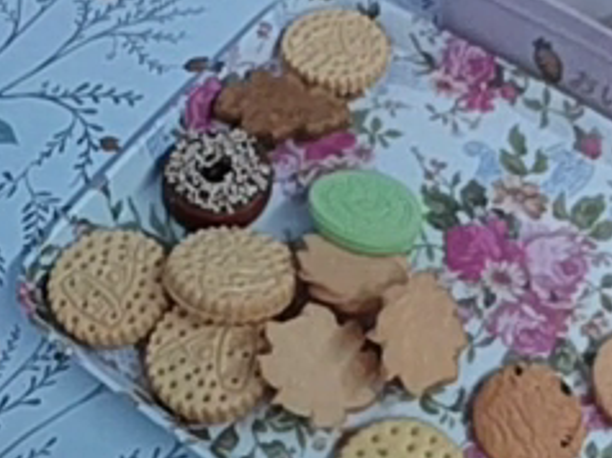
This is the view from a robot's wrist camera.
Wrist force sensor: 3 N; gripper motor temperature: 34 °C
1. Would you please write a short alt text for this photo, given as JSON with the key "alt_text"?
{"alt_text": "Assorted cookies, one of them green, and a sprinkled doughnut-shaped treat on a floral tray"}
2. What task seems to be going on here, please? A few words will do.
Perhaps sorting or picking up treats; unclear
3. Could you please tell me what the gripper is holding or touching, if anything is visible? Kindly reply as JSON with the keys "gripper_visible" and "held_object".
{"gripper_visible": false, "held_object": null}
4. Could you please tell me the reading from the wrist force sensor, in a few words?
3 N
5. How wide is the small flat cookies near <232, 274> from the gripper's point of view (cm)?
4.7 cm
